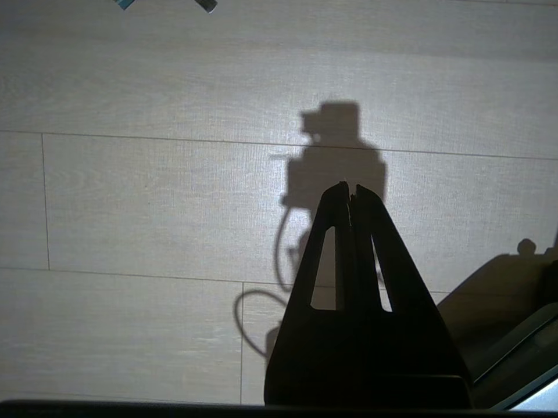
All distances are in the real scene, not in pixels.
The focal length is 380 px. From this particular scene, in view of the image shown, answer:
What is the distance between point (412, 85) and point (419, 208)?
16.5 cm

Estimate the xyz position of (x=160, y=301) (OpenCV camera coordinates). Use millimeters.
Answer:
(-172, 135, 575)

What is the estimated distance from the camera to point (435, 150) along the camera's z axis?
0.50 metres

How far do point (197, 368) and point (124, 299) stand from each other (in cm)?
14.9

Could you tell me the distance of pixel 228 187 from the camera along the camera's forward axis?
1.766ft

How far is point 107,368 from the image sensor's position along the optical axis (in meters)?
0.60

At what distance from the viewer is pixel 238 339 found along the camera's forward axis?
0.57 meters

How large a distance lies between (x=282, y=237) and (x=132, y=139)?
245 millimetres

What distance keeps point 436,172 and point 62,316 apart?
1.920 feet

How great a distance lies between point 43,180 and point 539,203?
27.37 inches

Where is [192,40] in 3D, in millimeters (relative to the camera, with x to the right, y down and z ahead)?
(-113, -223, 517)

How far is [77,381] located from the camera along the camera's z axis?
0.61m

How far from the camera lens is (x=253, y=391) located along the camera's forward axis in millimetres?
579

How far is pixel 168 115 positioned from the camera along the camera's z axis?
0.53 meters

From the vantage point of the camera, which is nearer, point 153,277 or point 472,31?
point 472,31

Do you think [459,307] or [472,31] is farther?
[459,307]

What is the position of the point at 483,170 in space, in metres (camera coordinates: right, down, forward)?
(0.279, -0.052, 0.495)

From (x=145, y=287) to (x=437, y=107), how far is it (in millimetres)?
483

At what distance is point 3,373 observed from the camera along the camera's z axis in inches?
24.69

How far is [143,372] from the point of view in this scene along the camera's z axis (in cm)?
59.6

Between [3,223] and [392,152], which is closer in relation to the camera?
[392,152]
